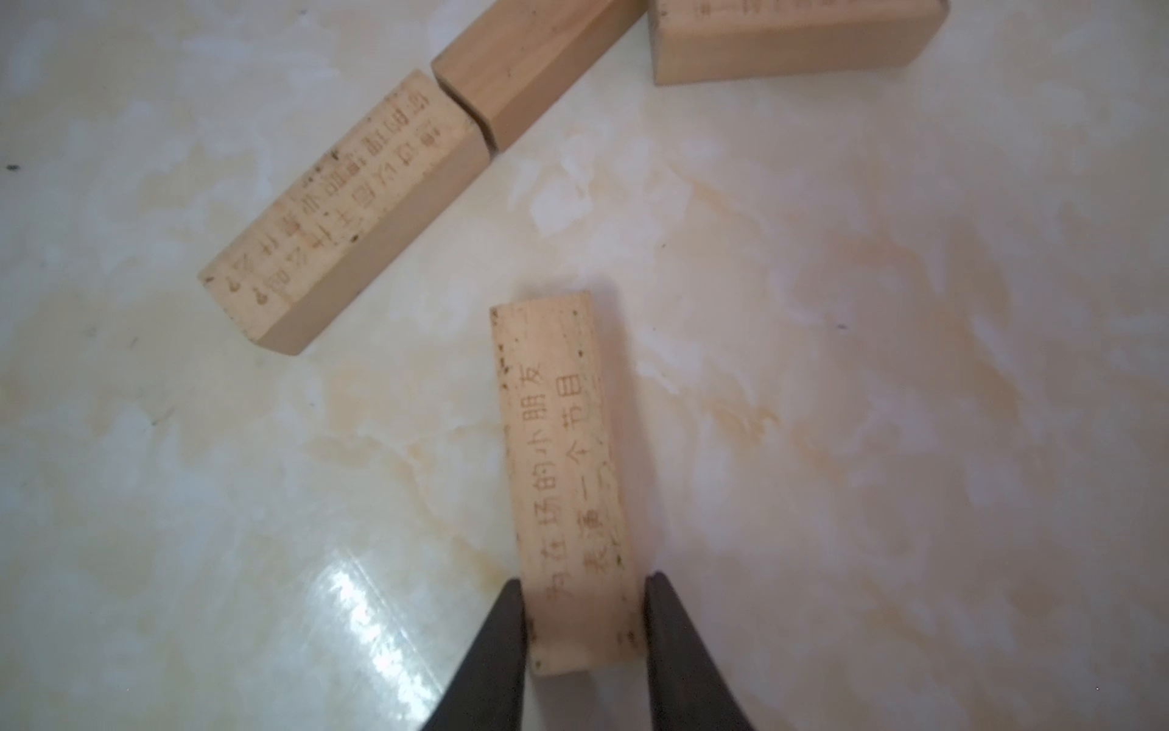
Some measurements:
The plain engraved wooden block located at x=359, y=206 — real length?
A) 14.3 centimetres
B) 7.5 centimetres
B
